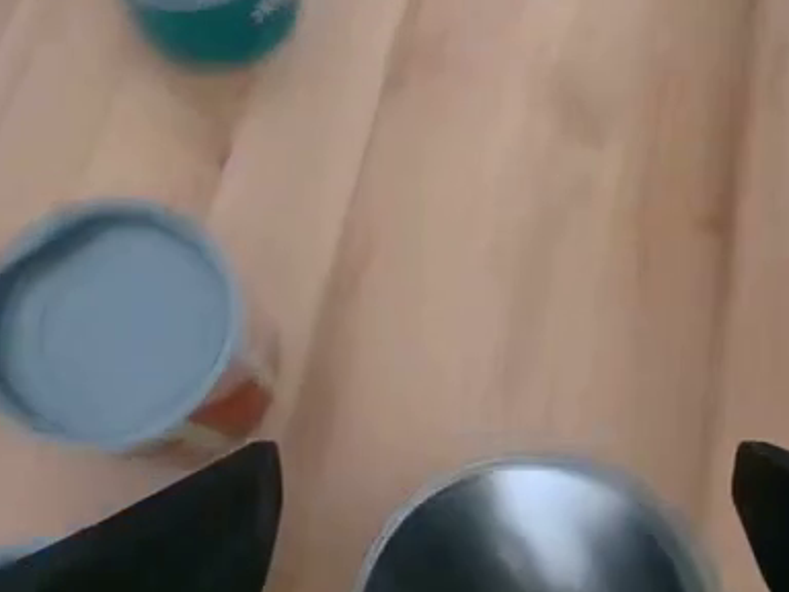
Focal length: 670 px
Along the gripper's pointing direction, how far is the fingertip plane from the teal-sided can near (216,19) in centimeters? About 15.1 centimeters
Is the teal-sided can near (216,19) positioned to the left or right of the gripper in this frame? Left
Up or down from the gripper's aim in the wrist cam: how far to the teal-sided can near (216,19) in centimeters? Up 8.2 centimeters
